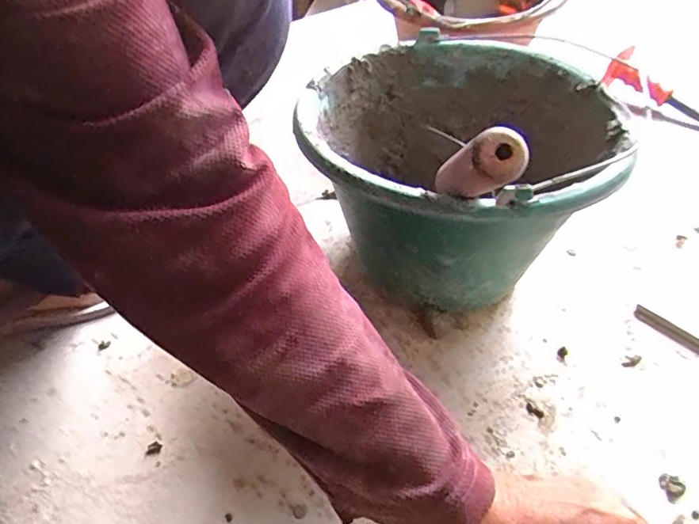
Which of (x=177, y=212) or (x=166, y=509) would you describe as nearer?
(x=177, y=212)

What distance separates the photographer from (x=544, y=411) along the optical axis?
0.44 metres

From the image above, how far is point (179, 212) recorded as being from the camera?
0.24 meters

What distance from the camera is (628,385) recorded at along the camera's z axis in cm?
45.5

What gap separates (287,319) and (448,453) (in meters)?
0.11

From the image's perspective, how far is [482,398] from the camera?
1.469 feet

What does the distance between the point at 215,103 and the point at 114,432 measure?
30.5cm

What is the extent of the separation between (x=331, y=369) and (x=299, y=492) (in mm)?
171

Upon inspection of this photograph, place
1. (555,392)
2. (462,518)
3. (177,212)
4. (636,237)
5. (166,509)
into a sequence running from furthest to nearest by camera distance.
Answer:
(636,237) → (555,392) → (166,509) → (462,518) → (177,212)

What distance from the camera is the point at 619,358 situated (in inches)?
18.74

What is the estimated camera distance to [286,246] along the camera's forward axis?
0.27 meters

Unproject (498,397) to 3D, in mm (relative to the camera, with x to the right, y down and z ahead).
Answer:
(126, 114, 447)

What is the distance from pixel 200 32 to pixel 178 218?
0.09 meters

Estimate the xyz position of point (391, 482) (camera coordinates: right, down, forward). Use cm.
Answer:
(2.2, 11.4, 27.5)

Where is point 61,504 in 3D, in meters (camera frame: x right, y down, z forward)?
(-0.209, 0.176, 0.385)

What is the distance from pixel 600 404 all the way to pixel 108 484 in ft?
1.29

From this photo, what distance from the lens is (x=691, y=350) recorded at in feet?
1.58

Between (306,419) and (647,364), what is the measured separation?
352mm

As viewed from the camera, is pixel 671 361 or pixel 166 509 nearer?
pixel 166 509

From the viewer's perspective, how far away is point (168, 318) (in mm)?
251

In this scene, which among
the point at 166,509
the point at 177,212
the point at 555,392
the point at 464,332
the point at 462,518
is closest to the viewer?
the point at 177,212

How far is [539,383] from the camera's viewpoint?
17.96 inches

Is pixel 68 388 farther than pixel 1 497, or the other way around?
pixel 68 388
